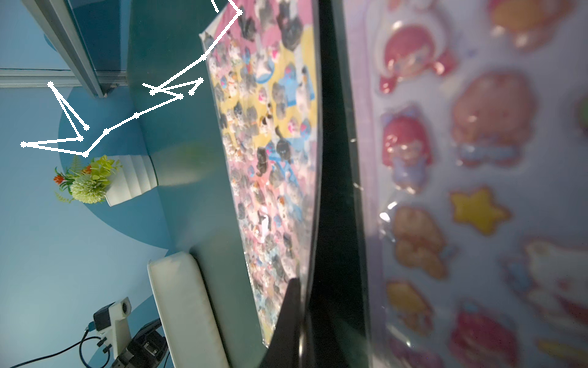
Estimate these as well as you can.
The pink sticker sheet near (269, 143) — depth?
9.7 centimetres.

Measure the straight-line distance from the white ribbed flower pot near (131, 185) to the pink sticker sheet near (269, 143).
62.3 centimetres.

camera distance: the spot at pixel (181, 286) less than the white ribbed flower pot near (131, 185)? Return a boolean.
True

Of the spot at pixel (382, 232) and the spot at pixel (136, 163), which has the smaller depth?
The spot at pixel (382, 232).

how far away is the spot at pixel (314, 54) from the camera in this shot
6.6 centimetres.

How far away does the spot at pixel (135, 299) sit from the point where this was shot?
72.8 centimetres.

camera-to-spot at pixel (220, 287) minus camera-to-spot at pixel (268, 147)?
16.4 centimetres.

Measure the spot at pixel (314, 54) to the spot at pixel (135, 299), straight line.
97.5 centimetres.

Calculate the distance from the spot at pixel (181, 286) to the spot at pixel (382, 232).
37.8 centimetres.

